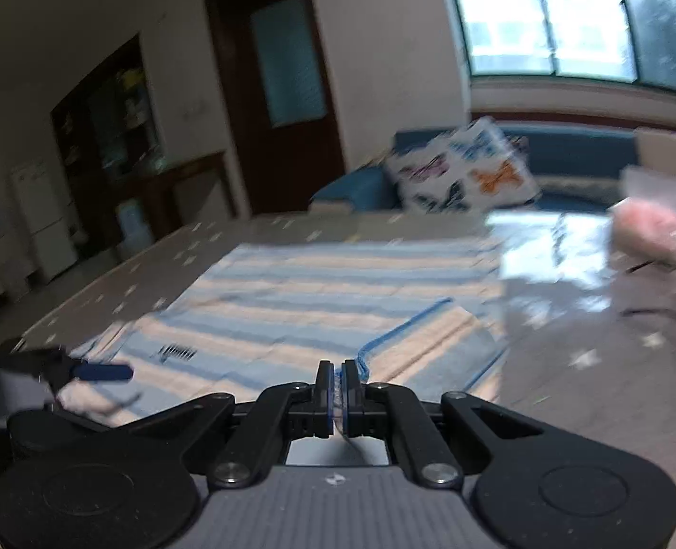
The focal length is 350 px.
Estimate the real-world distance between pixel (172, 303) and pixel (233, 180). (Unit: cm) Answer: I'd say 234.5 cm.
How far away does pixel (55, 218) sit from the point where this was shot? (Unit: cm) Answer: 323.7 cm from the camera.
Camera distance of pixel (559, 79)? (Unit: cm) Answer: It's 182.1 cm away.
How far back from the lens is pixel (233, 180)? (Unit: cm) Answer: About 259.3 cm from the camera.
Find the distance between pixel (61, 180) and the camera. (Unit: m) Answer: About 3.503 m.
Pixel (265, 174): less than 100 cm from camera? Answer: No
